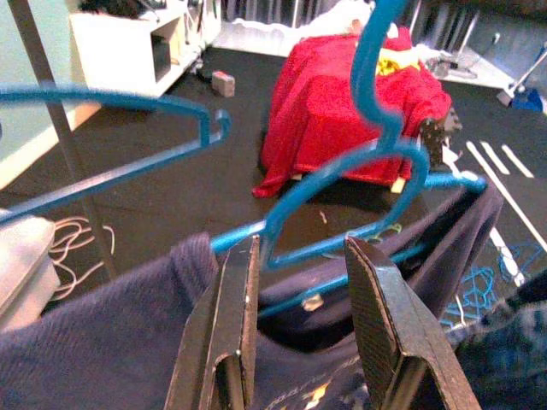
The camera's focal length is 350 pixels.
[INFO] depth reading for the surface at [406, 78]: 1236 mm
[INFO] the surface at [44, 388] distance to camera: 129 mm
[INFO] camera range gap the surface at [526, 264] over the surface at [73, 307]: 1194 mm
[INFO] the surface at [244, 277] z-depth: 78 mm
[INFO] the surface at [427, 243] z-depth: 220 mm
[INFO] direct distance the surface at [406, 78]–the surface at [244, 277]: 1338 mm
